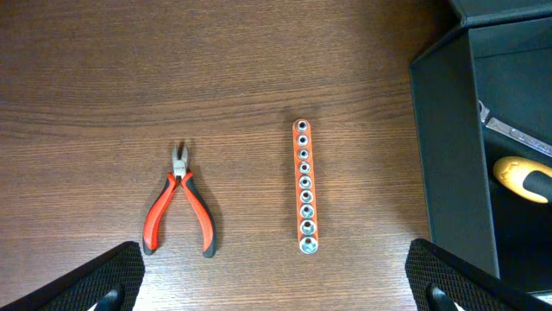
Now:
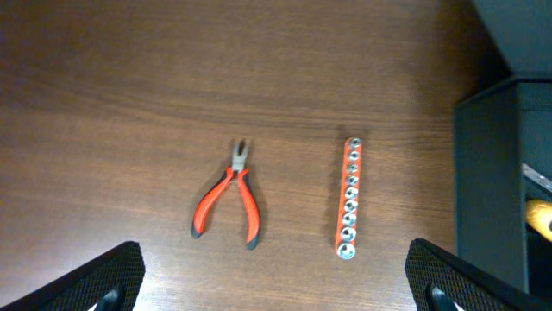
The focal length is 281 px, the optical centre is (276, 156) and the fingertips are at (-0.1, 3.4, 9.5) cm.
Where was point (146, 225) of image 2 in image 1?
[96, 248]
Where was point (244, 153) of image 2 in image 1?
[184, 155]
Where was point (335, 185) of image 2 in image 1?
[289, 174]
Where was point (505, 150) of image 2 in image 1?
[463, 110]
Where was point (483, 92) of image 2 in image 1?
[434, 45]
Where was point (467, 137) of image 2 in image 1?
[426, 98]
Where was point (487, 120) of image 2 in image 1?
[442, 77]
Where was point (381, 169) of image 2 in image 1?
[338, 148]
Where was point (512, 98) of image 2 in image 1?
[465, 47]
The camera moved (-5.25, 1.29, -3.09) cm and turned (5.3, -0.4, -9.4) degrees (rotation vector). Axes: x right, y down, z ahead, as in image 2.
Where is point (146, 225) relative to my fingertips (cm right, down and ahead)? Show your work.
Match in image 1: (96, 248)
Lens distortion: small
With the camera's turn undone = (96, 248) rotated by (-5.3, 0.4, 9.4) degrees = (78, 245)
Parallax in x = 78 − 146 = -68 px
Pixels from centre = 78 − 276 = -198 px
Depth = (focal length × move right − pixels from centre × move ahead) / parallax = (281 × (-5.25) − (-198) × (-3.09)) / (-68) = (-1475.25 − 611.82) / (-68) = -2087.07 / (-68) = 30.7 cm
Right of the camera ≈ -14.4 cm
Down from the camera ≈ 7.6 cm
Offset = (right, down, depth) − fingertips = (-14.4, 7.6, 30.7) − (-0.1, 3.4, 9.5) = (-14.3, 4.2, 21.2) cm
Between the fingers? no
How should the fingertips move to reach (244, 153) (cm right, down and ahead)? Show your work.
Match in image 1: (184, 155)
Lens distortion: small
With the camera's turn undone = (184, 155) rotated by (-5.3, 0.4, 9.4) degrees = (185, 166)
Parallax in x = 185 − 244 = -59 px
Pixels from centre = 185 − 276 = -91 px
Depth = (focal length × move right − pixels from centre × move ahead) / parallax = (281 × (-5.25) − (-91) × (-3.09)) / (-59) = (-1475.25 − 281.19) / (-59) = -1756.44 / (-59) = 29.8 cm
Right of the camera = (x − centre x) × depth / focal length = (244 − 276) × 29.8 / 281 = -3.4 cm
Down from the camera = (y − centre y) × depth / focal length = (153 − 156) × 29.8 / 281 = -0.3 cm
Offset = (right, down, depth) − fingertips = (-3.4, -0.3, 29.8) − (-0.1, 3.4, 9.5) = (-3.3, -3.7, 20.3) cm
Between the fingers? no
